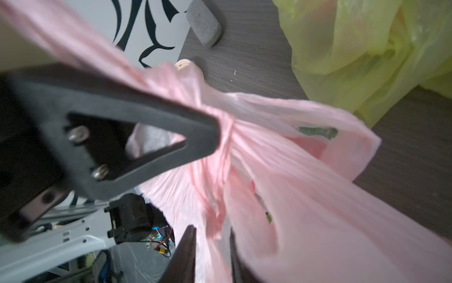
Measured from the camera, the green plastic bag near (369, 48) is 5.2 inches away.
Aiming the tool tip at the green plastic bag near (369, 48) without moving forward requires 4.9 inches to the right and 3.7 inches up.
